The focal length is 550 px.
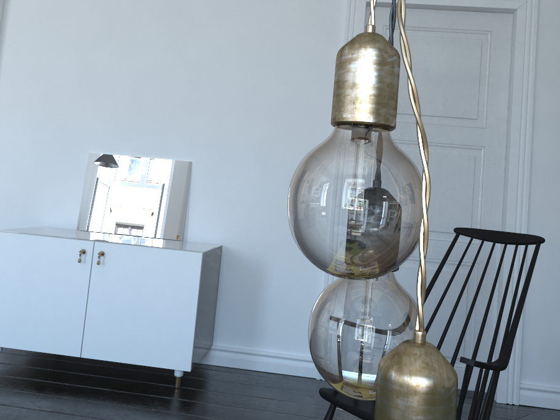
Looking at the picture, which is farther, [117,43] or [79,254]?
[117,43]

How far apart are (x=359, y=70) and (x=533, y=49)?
11.4 ft

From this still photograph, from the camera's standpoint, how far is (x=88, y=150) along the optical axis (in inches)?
141

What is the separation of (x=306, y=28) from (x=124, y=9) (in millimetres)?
1236

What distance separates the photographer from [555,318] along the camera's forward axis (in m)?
3.32

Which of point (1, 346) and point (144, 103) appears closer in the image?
point (1, 346)

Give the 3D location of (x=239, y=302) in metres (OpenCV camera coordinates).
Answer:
(-0.25, 0.57, 3.49)

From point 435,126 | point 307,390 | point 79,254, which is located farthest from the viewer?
point 435,126

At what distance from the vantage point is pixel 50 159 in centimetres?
360

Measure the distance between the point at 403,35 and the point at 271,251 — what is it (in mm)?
3231

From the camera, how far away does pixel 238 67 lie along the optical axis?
11.4 ft

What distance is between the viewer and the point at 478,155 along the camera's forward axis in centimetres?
341

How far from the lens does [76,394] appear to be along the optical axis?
2.82 meters

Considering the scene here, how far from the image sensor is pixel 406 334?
1.11 feet

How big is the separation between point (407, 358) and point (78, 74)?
3737 mm

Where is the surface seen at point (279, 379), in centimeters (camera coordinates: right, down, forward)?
(-1, 99, 335)

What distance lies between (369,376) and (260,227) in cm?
315

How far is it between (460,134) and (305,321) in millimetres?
1504

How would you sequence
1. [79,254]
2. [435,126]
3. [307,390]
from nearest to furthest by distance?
[79,254] < [307,390] < [435,126]

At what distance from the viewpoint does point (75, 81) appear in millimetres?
3577

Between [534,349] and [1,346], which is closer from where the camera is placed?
[1,346]

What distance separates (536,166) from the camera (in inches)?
131

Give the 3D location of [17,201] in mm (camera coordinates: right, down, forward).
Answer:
(-1738, -58, 3620)
